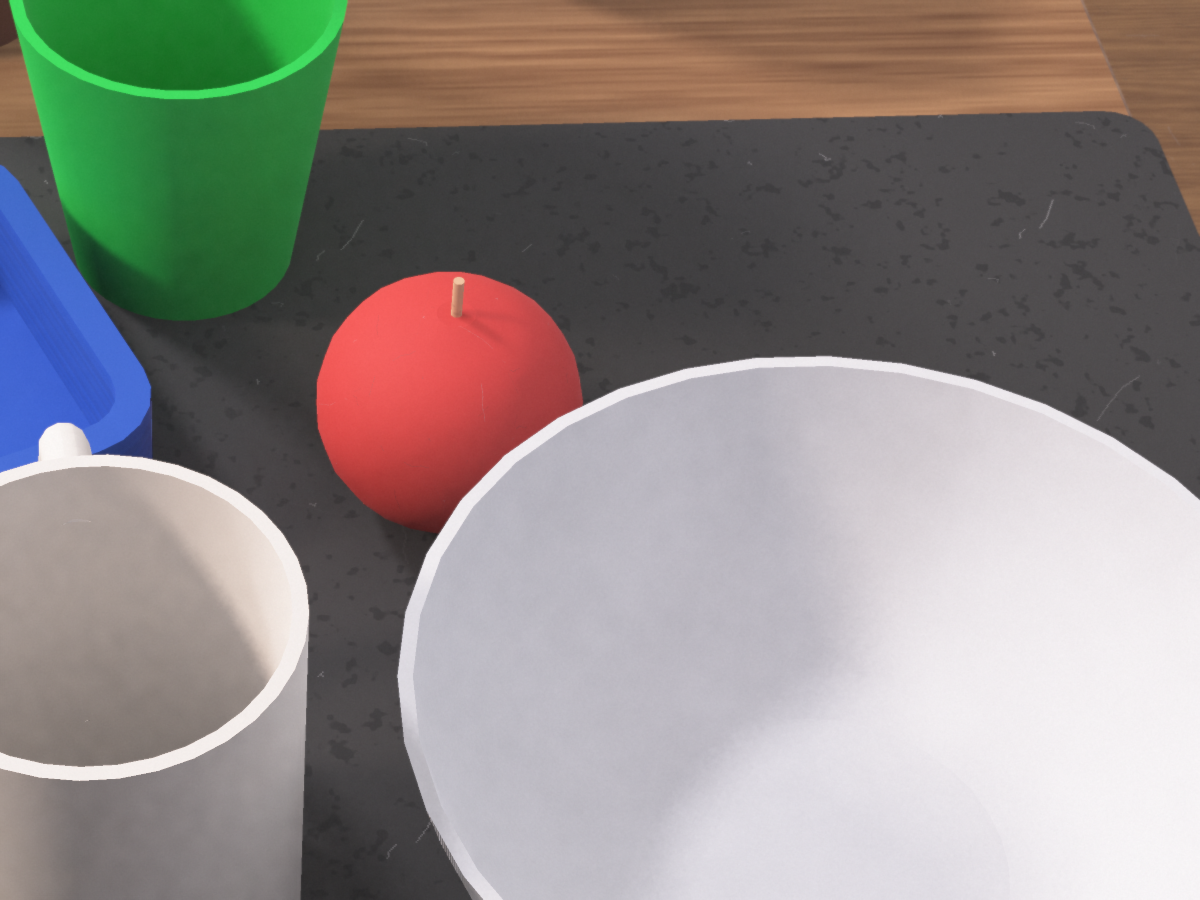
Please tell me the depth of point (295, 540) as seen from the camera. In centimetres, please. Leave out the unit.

67

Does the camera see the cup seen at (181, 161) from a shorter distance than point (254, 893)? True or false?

false

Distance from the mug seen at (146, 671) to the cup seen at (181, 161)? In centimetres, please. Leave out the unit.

14

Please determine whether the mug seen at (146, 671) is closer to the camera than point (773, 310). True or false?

true

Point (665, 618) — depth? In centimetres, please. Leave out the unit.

64

